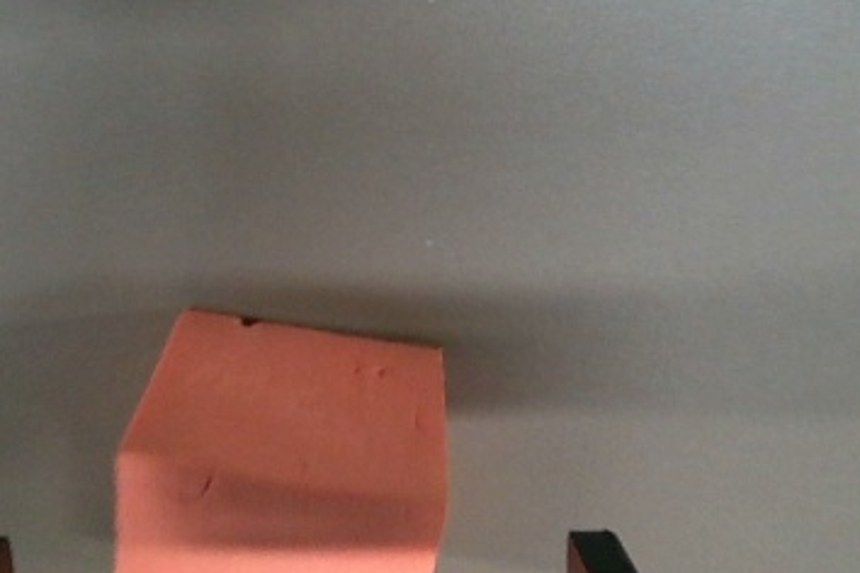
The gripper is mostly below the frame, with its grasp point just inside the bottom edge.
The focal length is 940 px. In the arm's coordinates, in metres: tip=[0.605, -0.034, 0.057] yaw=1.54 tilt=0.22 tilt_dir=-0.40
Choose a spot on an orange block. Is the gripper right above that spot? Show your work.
Orange block: pixel (283, 554)
Spot straight below the gripper: (301, 521)
Gap right in the picture: about -0.003 m
Gap up in the picture: about -0.007 m
Picture right, in the arm's axes = (cos(yaw), sin(yaw)) = (cos(1.54), sin(1.54)) = (0.031, 1.000)
Picture up, in the arm's axes = (-sin(yaw), cos(yaw)) = (-1.000, 0.031)
Move = gap right * picture right + gap up * picture up = -0.003 * (0.031, 1.000) + (-0.007) * (-1.000, 0.031) = (0.007, -0.003) m
New position = tip + move = (0.605, -0.034) + (0.007, -0.003) = (0.612, -0.037) m
Length of the move = sqrt(0.007^2 + (-0.003)^2) = 0.008 m
Lined up (within 0.02 m)? 0.008 < 0.02, so yes
